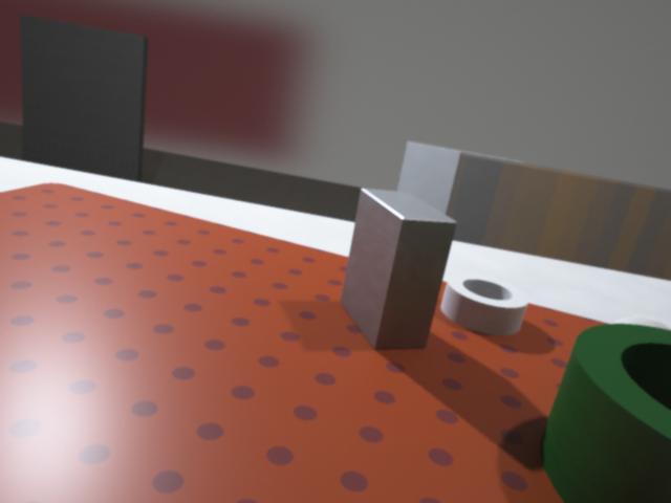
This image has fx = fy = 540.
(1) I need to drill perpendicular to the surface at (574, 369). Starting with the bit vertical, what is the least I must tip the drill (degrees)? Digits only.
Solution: 89
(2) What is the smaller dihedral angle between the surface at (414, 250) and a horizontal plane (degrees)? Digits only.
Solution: 90
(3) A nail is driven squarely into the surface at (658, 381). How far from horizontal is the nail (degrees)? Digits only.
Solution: 0
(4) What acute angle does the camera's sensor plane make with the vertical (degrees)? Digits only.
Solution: 19
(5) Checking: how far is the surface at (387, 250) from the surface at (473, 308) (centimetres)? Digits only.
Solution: 8
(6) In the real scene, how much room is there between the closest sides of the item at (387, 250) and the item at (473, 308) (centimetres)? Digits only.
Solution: 4
